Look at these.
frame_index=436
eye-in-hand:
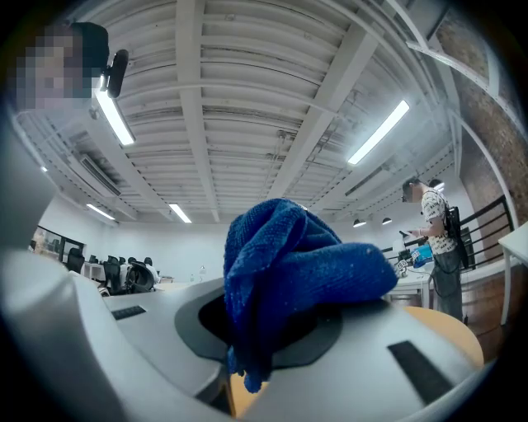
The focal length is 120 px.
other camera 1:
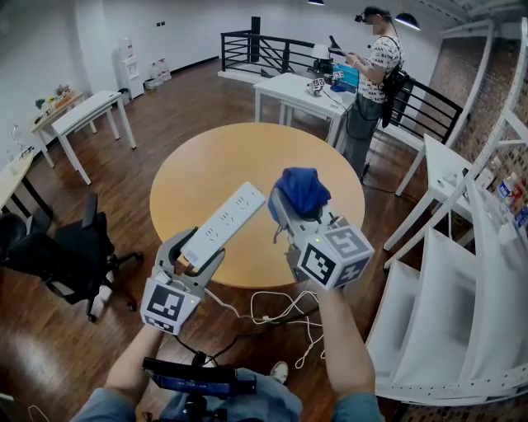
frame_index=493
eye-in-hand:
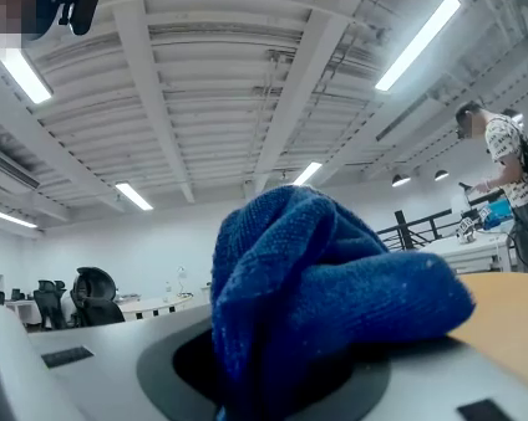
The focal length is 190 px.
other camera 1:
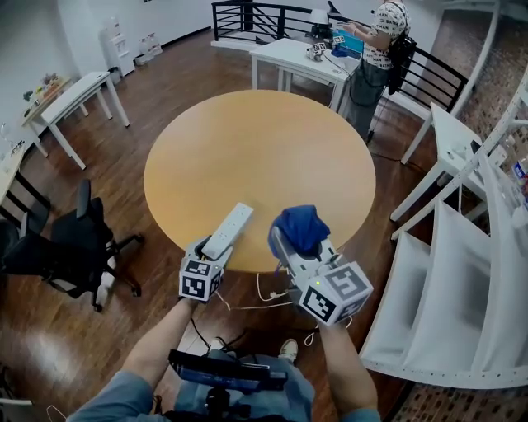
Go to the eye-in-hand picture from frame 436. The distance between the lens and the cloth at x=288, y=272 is 7 centimetres.
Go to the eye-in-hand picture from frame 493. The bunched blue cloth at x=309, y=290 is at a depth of 7 centimetres.
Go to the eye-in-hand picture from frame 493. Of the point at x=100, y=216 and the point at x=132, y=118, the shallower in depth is the point at x=132, y=118.
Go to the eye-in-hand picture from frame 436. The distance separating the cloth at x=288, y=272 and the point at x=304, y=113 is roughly 199 centimetres.
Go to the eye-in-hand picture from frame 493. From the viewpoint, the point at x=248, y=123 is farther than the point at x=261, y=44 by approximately 108 centimetres.
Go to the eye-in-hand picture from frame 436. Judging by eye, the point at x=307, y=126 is 144 centimetres from the camera.
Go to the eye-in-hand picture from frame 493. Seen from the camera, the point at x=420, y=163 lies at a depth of 370 centimetres.
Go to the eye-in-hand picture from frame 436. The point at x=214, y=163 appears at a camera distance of 211 centimetres.
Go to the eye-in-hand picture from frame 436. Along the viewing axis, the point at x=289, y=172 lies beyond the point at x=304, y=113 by 70 centimetres.
